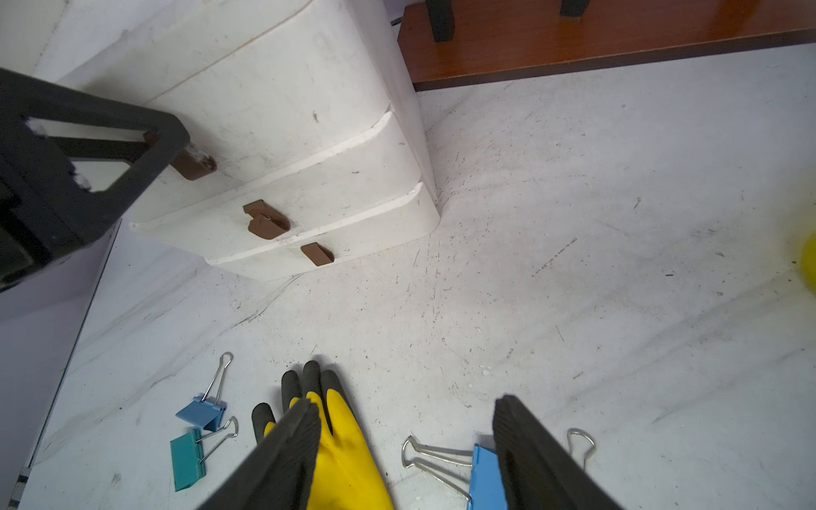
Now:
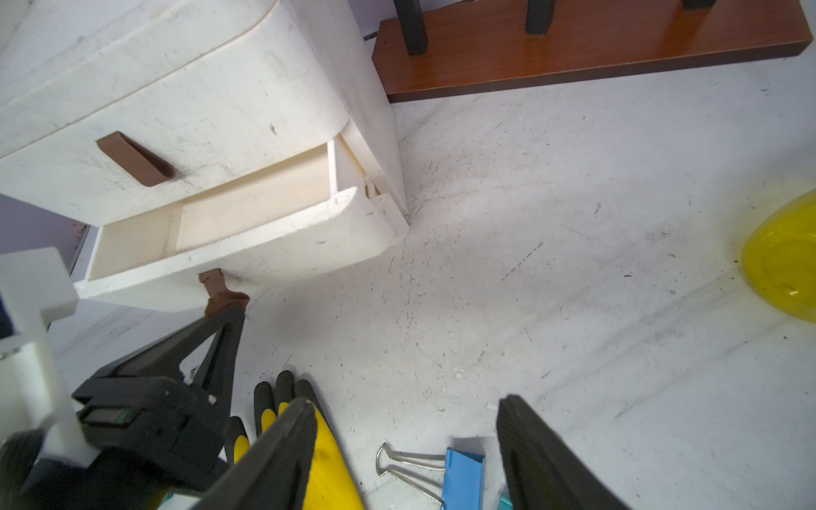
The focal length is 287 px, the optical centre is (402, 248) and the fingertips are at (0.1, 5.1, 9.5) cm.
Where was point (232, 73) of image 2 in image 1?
[279, 59]
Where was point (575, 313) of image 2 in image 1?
[610, 313]
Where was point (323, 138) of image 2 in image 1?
[364, 125]
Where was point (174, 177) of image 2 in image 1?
[215, 170]
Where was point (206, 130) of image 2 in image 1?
[250, 119]
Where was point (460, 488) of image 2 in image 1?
[488, 485]
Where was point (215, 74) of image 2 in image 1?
[264, 59]
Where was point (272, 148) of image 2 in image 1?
[313, 138]
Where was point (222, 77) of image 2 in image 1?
[270, 62]
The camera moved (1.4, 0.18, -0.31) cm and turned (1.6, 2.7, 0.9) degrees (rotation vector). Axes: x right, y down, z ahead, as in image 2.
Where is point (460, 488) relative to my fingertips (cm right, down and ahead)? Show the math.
Match in image 1: (488, 485)
Lens distortion: small
Without the rotation = (488, 485) rotated by (-1.6, -2.7, -0.9) degrees = (479, 494)
Parallax in x = 479 - 460 = 19 px
Pixels from centre = 479 - 402 = 77 px
Depth = (focal length * move right - pixels from centre * move ahead) / parallax = (287 * 1.4 - 77 * (-0.31)) / 19 = (401.8 - (-23.87)) / 19 = 425.67 / 19 = 22.4 cm
Right of the camera ~ 4.6 cm
Down from the camera ~ 17.6 cm
From the fingertips = (right, down, depth) - fingertips = (4.6, 17.6, 22.4) - (0.1, 5.1, 9.5) = (4.5, 12.5, 12.9) cm
Between the fingers? no
